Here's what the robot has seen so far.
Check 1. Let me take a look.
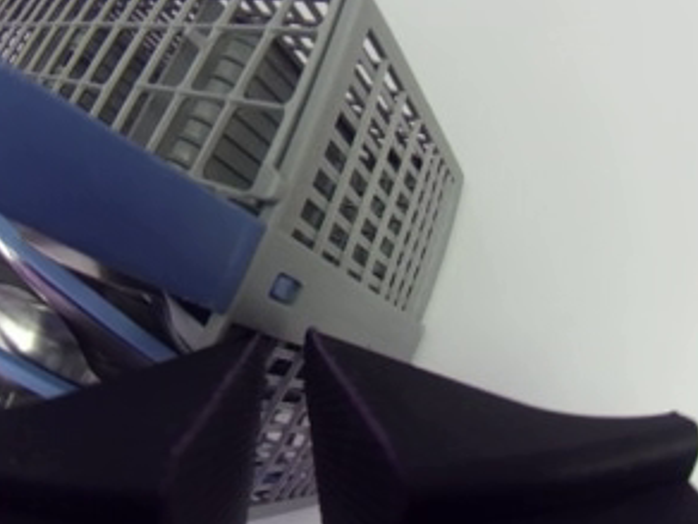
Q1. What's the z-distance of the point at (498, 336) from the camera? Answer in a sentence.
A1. As far as I can tell, the point at (498, 336) is 19.2 cm from the camera.

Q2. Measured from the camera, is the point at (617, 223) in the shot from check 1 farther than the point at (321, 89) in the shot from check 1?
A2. yes

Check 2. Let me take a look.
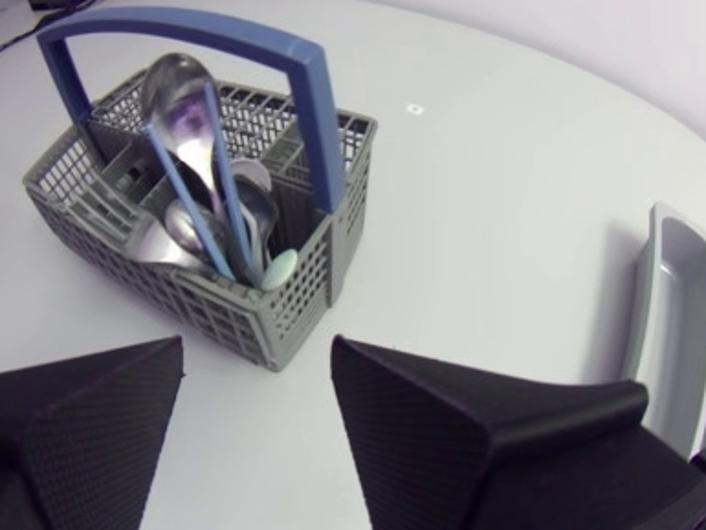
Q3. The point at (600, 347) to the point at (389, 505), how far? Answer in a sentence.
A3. The estimated distance from the point at (389, 505) to the point at (600, 347) is 30.1 cm.

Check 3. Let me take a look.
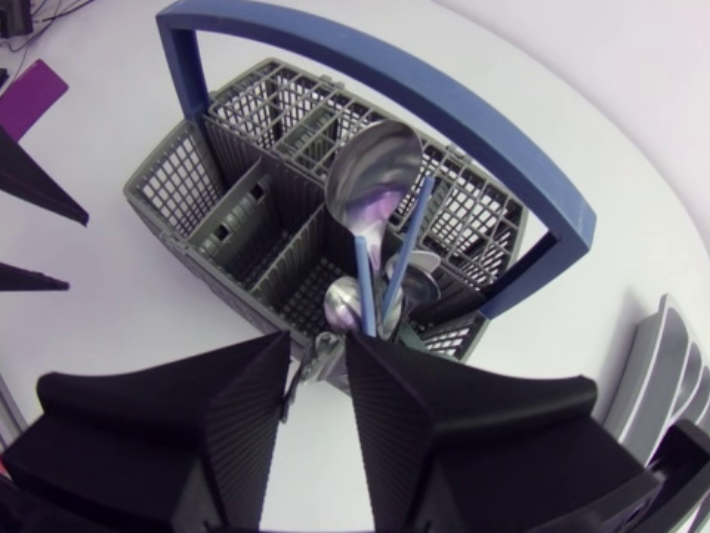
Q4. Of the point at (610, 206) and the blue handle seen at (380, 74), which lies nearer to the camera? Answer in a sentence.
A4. Between the point at (610, 206) and the blue handle seen at (380, 74), the lens is nearest to the blue handle seen at (380, 74).

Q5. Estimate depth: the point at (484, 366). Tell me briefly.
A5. The depth of the point at (484, 366) is 28.3 cm.

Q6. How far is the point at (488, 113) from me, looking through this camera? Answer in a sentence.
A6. Seen from the camera, the point at (488, 113) lies at a depth of 8.8 cm.

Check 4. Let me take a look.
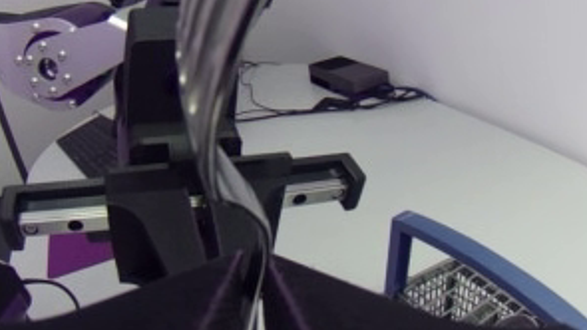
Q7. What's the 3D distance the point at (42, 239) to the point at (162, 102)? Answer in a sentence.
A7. The Euclidean distance from the point at (42, 239) to the point at (162, 102) measures 74.4 cm.

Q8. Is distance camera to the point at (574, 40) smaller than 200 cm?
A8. yes

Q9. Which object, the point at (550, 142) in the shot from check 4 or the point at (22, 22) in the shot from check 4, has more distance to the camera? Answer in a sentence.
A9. Comparing how far the point at (550, 142) in the shot from check 4 and the point at (22, 22) in the shot from check 4 are from the camera, the farther is the point at (550, 142) in the shot from check 4.

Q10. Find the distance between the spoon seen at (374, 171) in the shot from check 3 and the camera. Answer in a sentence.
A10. The distance between the lens and the spoon seen at (374, 171) in the shot from check 3 is 12.7 cm.

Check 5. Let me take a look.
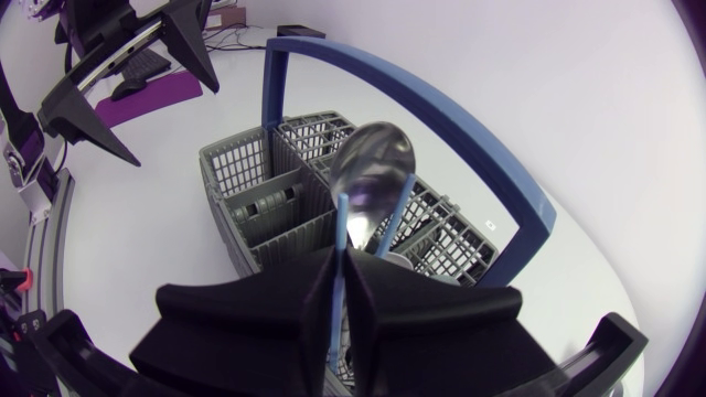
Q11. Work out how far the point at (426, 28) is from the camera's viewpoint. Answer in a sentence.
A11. The distance from the camera to the point at (426, 28) is 58.3 cm.

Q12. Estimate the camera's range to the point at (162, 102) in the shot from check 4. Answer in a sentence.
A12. The point at (162, 102) in the shot from check 4 appears at a camera distance of 17.4 cm.

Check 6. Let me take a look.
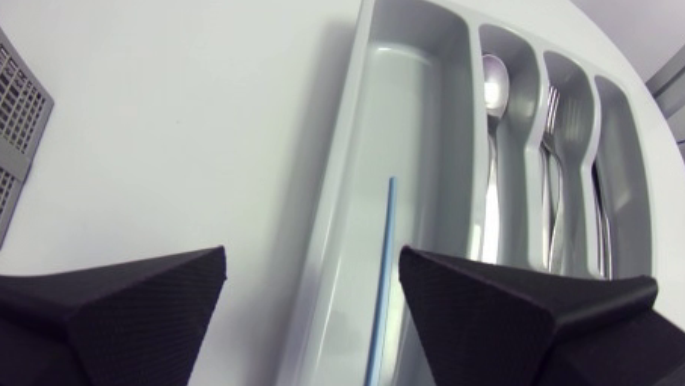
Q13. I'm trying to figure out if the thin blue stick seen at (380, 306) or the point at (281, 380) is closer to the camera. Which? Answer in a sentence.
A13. Between the thin blue stick seen at (380, 306) and the point at (281, 380), the one more in the foreground is the point at (281, 380).

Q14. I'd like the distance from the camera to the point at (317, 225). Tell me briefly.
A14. The depth of the point at (317, 225) is 16.8 cm.

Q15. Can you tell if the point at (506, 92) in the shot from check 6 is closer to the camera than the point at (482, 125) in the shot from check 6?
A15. no

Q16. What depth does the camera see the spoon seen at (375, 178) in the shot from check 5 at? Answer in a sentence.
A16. The z-distance from the camera to the spoon seen at (375, 178) in the shot from check 5 is 10.7 cm.

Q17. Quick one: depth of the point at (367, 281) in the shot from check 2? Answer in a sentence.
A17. Looking through the camera, the point at (367, 281) in the shot from check 2 is about 33.5 cm away.

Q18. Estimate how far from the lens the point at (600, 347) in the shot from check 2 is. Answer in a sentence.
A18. The point at (600, 347) in the shot from check 2 sits 30.7 cm from the camera.

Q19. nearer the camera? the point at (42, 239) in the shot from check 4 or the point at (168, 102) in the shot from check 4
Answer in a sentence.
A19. Of the point at (168, 102) in the shot from check 4 and the point at (42, 239) in the shot from check 4, the one nearer the lens is the point at (168, 102) in the shot from check 4.

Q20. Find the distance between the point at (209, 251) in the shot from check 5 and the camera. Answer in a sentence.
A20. From where the picture was taken, the point at (209, 251) in the shot from check 5 is about 25.0 cm away.

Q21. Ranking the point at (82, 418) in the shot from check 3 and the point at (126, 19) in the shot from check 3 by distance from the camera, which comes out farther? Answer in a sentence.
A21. Of the two, the point at (82, 418) in the shot from check 3 and the point at (126, 19) in the shot from check 3, the farther is the point at (126, 19) in the shot from check 3.

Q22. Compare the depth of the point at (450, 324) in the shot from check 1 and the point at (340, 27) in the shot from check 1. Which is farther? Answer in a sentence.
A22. As for the point at (450, 324) in the shot from check 1 and the point at (340, 27) in the shot from check 1, the farther away is the point at (450, 324) in the shot from check 1.

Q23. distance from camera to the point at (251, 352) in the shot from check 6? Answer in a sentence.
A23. Measured from the camera, the point at (251, 352) in the shot from check 6 is 18.6 cm away.

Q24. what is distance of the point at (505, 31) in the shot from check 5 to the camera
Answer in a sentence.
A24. From where the picture was taken, the point at (505, 31) in the shot from check 5 is about 41.1 cm away.

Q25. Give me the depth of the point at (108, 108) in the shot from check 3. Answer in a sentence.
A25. The z-distance from the camera to the point at (108, 108) in the shot from check 3 is 32.5 cm.

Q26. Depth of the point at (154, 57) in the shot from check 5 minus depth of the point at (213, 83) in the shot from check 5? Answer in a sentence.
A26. The extra depth of the point at (154, 57) in the shot from check 5 over the point at (213, 83) in the shot from check 5 is 50.4 cm.

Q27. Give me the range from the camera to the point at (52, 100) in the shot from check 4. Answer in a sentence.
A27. The z-distance from the camera to the point at (52, 100) in the shot from check 4 is 27.0 cm.

